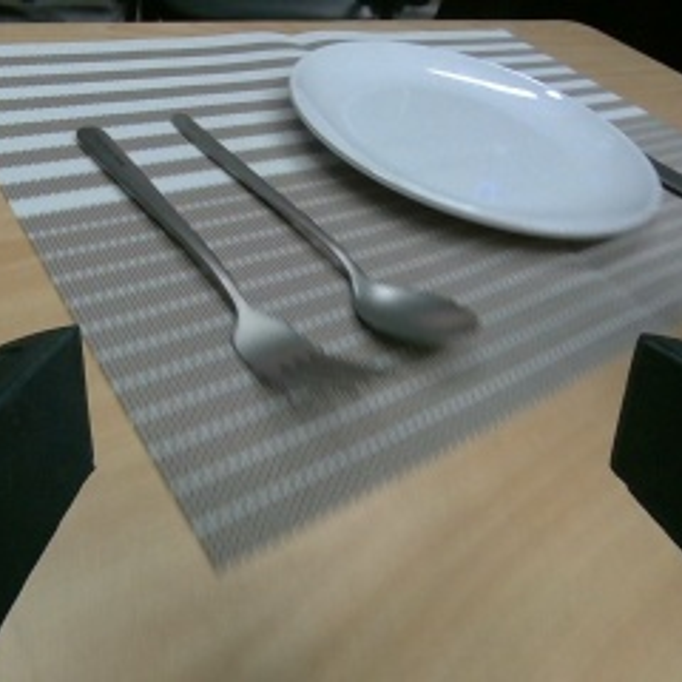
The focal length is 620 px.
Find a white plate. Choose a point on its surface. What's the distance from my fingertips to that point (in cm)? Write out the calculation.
Where the fingertips would meet: at (351, 376), depth ~ 11.2 cm
White plate: at (436, 120), depth ~ 35.0 cm
Ahead = object depth - fingertip depth = 35.0 - 11.2 = 23.8 cm
Right of the fingertips ~ 7.1 cm
Down from the fingertips ~ -13.2 cm
Straight-line distance = sqrt(ahead**2 + right**2 + down**2) = sqrt(23.8**2 + 7.1**2 + (-13.2)**2) = 28.1 cm
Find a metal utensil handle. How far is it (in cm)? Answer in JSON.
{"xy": [98, 143], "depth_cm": 26.7}
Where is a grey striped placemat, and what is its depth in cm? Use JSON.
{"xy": [262, 456], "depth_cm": 17.5}
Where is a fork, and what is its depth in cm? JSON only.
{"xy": [279, 356], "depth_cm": 20.2}
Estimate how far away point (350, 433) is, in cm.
18.7
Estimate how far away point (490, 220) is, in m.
0.261
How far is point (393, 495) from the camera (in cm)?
17.4
